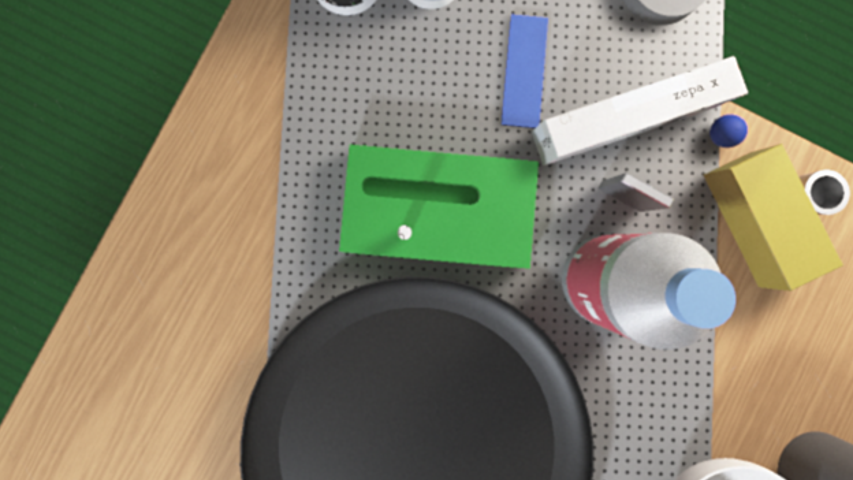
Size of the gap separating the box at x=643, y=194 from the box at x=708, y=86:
2.5 centimeters
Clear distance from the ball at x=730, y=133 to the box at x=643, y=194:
6.8 centimeters
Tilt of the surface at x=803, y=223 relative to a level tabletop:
0 degrees
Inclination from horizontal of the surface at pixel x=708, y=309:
0 degrees
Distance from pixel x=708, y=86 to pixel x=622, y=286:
17.2 centimeters
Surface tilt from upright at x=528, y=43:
90 degrees
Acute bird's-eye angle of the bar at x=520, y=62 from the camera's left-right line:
85 degrees
